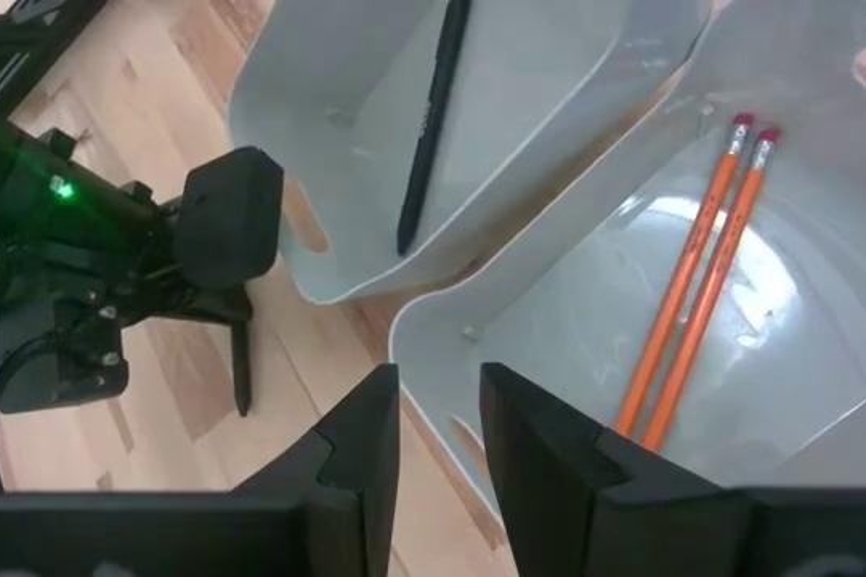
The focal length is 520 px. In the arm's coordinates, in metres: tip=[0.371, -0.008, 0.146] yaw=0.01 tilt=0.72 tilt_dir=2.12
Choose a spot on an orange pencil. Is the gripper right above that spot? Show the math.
Orange pencil: pixel (720, 181)
Where the gripper would land: (548, 403)
Gap right in the image ≈ 0.082 m
Gap up in the image ≈ 0.094 m
Image right, in the arm's axes = (cos(yaw), sin(yaw)) = (cos(0.01), sin(0.01)) = (1.000, 0.010)
Image up, in the arm's axes = (-sin(yaw), cos(yaw)) = (-0.010, 1.000)
Move = gap right × image right + gap up × image up = 0.082 × (1.000, 0.010) + 0.094 × (-0.010, 1.000) = (0.081, 0.095) m
Goal = tip + move = (0.371, -0.008) + (0.081, 0.095) = (0.452, 0.087) m
Distance to move = √(0.081² + 0.095²) = 0.125 m
Lined up (within 0.02 m)? 0.125 ≥ 0.02, so no
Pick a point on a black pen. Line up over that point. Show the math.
Black pen: pixel (446, 48)
Where the gripper would land: (548, 403)
Gap right in the image ≈ -0.042 m
Gap up in the image ≈ 0.203 m
Image right, in the arm's axes = (cos(yaw), sin(yaw)) = (cos(0.01), sin(0.01)) = (1.000, 0.010)
Image up, in the arm's axes = (-sin(yaw), cos(yaw)) = (-0.010, 1.000)
Move = gap right × image right + gap up × image up = -0.042 × (1.000, 0.010) + 0.203 × (-0.010, 1.000) = (-0.044, 0.203) m
Goal = tip + move = (0.371, -0.008) + (-0.044, 0.203) = (0.327, 0.195) m
Distance to move = √((-0.044)² + 0.203²) = 0.208 m
Lined up already (within 0.02 m)? 0.208 ≥ 0.02, so no
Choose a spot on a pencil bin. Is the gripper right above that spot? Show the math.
Pencil bin: pixel (568, 58)
Where the gripper would land: (548, 403)
Gap right in the image ≈ 0.024 m
Gap up in the image ≈ 0.180 m
Image right, in the arm's axes = (cos(yaw), sin(yaw)) = (cos(0.01), sin(0.01)) = (1.000, 0.010)
Image up, in the arm's axes = (-sin(yaw), cos(yaw)) = (-0.010, 1.000)
Move = gap right × image right + gap up × image up = 0.024 × (1.000, 0.010) + 0.180 × (-0.010, 1.000) = (0.022, 0.180) m
Goal = tip + move = (0.371, -0.008) + (0.022, 0.180) = (0.393, 0.172) m
Distance to move = √(0.022² + 0.180²) = 0.181 m
Lined up (within 0.02 m)? 0.181 ≥ 0.02, so no
